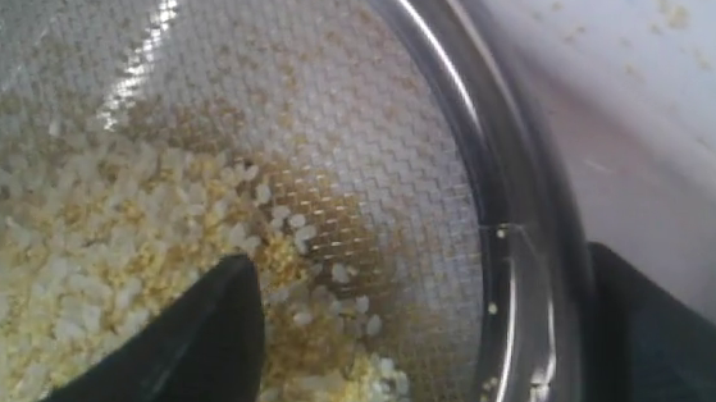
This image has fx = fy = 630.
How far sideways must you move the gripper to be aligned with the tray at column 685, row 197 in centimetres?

5.5 right

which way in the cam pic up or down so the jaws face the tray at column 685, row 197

up

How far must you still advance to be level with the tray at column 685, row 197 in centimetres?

1.2

